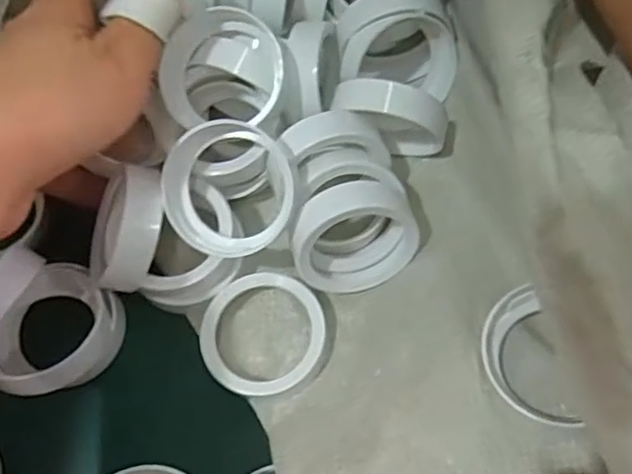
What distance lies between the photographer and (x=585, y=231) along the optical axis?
0.166 m

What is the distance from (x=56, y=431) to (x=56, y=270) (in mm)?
70

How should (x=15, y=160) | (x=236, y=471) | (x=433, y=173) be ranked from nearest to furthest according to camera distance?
(x=15, y=160) → (x=236, y=471) → (x=433, y=173)

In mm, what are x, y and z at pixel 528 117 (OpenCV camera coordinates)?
(66, -37, 193)

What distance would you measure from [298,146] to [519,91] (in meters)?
0.096

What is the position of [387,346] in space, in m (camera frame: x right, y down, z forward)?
(0.029, 0.045, 0.256)

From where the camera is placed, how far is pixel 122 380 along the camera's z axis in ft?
0.954

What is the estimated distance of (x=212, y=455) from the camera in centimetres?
27.6

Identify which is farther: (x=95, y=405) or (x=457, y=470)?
(x=95, y=405)

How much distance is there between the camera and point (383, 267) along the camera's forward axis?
0.923 feet

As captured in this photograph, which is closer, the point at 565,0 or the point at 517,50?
the point at 517,50

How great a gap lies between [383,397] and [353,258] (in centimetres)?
7.2

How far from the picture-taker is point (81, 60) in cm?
21.8

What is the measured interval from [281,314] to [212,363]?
3.9cm

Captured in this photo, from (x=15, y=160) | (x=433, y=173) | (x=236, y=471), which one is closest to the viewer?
(x=15, y=160)

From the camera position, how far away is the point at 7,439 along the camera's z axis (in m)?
0.283

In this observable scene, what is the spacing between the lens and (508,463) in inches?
8.15

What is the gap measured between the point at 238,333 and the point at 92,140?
0.352 ft

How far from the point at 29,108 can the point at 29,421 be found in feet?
0.497

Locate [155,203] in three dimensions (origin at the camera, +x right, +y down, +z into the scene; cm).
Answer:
(-6.4, -1.3, 25.7)

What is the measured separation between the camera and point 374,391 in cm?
24.3

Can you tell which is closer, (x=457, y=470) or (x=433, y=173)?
(x=457, y=470)

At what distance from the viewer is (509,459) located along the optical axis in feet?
0.682
